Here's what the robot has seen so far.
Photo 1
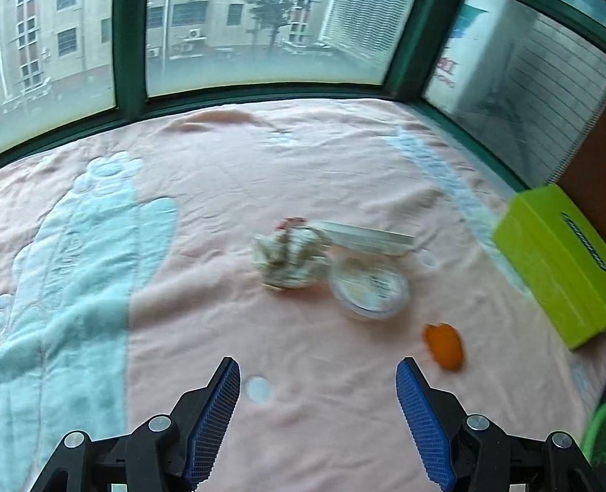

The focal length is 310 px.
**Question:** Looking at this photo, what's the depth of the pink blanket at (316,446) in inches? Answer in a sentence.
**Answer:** I'd say 7.4 inches.

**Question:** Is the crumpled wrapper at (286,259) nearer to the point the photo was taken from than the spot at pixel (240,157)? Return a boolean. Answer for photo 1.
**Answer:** true

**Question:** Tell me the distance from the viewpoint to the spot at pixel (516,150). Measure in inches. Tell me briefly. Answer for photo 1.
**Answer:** Maybe 36.6 inches.

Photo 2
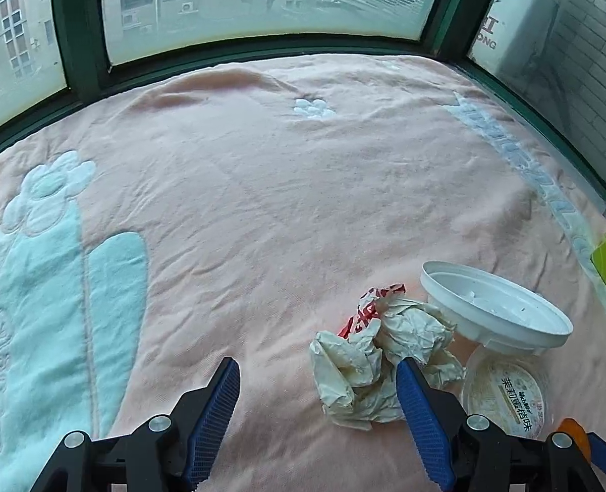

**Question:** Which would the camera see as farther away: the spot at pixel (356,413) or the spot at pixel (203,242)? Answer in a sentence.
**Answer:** The farther one is the spot at pixel (203,242).

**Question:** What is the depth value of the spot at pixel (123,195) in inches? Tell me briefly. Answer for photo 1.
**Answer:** Looks like 12.6 inches.

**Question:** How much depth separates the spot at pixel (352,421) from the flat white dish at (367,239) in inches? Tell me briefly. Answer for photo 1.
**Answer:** Roughly 2.0 inches farther from the camera.

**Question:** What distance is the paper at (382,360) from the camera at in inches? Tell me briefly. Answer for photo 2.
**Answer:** Roughly 4.5 inches from the viewpoint.

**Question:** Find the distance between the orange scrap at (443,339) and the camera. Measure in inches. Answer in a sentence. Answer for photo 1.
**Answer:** That's 9.6 inches.

